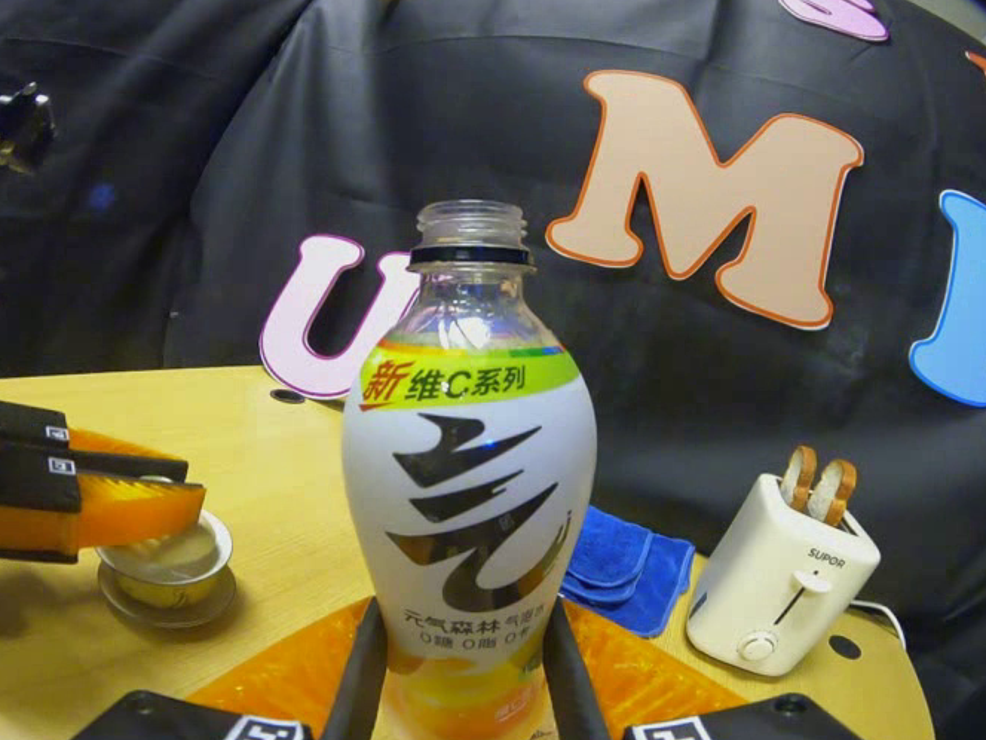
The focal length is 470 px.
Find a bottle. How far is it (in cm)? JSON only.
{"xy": [467, 437], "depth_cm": 8.5}
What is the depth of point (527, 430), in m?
0.088
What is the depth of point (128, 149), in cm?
65.2
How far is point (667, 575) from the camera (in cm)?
42.3
